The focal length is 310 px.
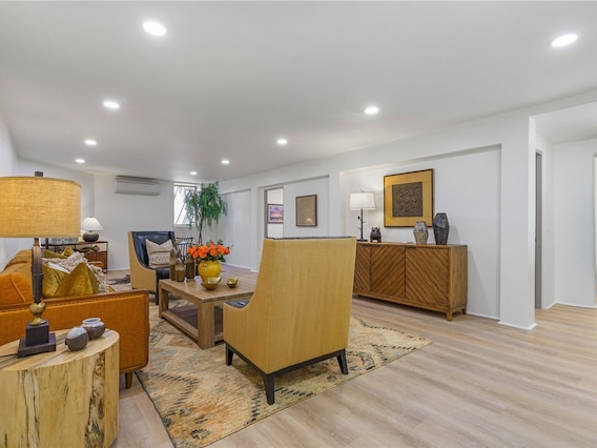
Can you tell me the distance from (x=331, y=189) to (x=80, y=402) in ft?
15.6

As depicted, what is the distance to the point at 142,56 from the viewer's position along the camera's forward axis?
2379 mm

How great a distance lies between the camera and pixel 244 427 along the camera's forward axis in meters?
1.72

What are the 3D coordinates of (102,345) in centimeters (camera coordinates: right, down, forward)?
(-96, 60, 153)

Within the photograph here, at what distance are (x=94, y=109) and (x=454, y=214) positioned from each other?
4602 millimetres

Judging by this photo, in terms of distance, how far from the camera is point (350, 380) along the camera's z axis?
7.42 ft

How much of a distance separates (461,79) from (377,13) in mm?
1299

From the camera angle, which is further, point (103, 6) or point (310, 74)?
point (310, 74)

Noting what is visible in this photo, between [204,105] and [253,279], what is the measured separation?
373cm

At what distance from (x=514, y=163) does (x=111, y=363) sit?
4.12 meters

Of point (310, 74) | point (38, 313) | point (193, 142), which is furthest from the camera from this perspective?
point (193, 142)

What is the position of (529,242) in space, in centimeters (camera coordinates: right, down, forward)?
(253, 20, 339)

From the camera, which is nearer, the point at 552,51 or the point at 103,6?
the point at 103,6

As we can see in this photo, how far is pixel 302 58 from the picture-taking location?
2.40 meters

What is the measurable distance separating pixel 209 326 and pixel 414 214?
323 cm

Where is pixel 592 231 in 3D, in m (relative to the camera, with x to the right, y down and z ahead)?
(4.00, 0.11, 4.20)

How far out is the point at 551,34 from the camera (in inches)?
82.4

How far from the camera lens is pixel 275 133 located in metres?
4.34

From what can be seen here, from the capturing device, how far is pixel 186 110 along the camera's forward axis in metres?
3.52

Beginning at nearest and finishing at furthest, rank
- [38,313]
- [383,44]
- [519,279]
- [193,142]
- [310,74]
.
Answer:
1. [38,313]
2. [383,44]
3. [310,74]
4. [519,279]
5. [193,142]

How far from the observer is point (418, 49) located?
90.1 inches

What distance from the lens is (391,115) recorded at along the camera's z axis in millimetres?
3617
